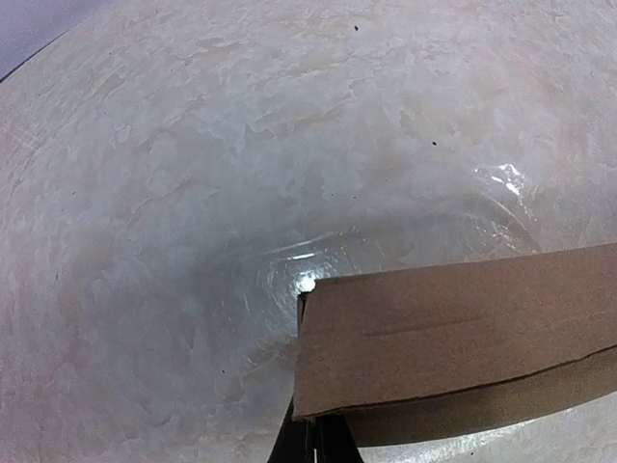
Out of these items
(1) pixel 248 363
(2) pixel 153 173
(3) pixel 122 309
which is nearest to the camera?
(1) pixel 248 363

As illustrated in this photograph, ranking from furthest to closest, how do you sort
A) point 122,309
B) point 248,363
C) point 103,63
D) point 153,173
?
point 103,63, point 153,173, point 122,309, point 248,363

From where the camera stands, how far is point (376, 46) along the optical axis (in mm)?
242

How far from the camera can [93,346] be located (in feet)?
0.675

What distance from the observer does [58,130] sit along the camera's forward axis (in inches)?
10.89

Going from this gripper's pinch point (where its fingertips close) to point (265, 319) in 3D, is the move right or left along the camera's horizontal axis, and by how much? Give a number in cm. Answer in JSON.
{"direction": "left", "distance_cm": 2.7}

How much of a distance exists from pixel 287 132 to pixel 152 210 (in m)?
0.112

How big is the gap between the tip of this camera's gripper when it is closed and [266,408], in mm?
104

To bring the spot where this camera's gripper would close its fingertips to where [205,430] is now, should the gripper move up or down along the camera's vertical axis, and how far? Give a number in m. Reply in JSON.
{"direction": "down", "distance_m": 0.072}

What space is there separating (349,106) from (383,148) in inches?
1.61

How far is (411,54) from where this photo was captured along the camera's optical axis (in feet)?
0.773

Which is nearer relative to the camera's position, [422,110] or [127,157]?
[422,110]

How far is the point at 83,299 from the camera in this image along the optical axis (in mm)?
218

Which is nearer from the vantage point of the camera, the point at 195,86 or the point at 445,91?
the point at 445,91

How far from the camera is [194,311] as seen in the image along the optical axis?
20.3cm

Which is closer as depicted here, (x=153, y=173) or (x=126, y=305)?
(x=126, y=305)

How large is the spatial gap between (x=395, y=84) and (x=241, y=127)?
0.118m

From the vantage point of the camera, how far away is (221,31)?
0.274m

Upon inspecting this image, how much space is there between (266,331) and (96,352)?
133mm

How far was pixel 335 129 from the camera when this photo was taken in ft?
0.736

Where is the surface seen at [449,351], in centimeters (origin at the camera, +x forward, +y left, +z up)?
(8.5, -3.9, -3.3)

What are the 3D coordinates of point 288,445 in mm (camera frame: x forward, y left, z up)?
(64, 5, -46)

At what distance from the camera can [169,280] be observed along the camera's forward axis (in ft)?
0.694

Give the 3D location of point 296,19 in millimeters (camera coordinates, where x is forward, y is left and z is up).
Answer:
(264, 12, 189)

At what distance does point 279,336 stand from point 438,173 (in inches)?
5.54

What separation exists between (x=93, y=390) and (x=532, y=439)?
297mm

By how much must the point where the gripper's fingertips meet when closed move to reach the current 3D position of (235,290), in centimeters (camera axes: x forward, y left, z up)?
(10.9, 4.6, 1.5)
